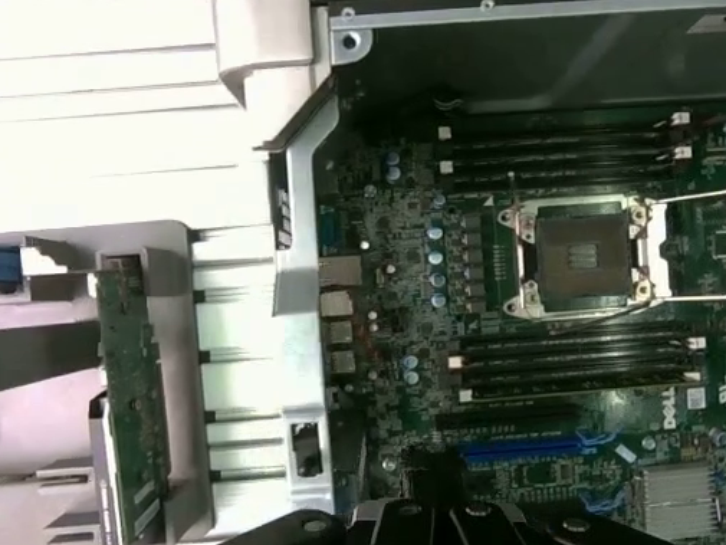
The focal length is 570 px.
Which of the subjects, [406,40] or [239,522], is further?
[239,522]

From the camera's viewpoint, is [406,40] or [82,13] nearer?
[406,40]

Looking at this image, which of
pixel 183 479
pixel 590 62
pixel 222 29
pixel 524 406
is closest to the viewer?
pixel 222 29

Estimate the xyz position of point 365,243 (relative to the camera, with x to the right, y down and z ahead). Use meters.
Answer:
(0.002, -0.017, 0.345)

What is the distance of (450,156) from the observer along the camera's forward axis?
344 mm

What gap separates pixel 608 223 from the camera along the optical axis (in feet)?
1.14

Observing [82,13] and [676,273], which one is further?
[82,13]

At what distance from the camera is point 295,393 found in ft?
0.67

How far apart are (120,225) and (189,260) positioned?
4.9cm

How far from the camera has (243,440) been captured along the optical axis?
0.37m

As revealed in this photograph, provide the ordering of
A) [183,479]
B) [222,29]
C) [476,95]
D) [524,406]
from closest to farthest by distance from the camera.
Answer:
[222,29] < [476,95] < [524,406] < [183,479]

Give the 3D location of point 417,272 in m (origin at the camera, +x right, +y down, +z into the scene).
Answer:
(0.034, 0.000, 0.353)

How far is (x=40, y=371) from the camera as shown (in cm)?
31.0

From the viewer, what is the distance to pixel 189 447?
37.1cm

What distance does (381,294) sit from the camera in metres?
0.35

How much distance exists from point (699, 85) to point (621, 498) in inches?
9.99

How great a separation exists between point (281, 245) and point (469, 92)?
160 millimetres

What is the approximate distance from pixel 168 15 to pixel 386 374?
0.892 ft

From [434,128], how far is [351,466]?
0.20 metres

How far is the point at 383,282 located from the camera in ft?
1.16

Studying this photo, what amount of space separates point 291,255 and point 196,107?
0.672ft

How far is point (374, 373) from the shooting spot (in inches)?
13.70

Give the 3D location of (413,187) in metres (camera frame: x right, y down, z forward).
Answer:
(0.031, -0.052, 0.353)
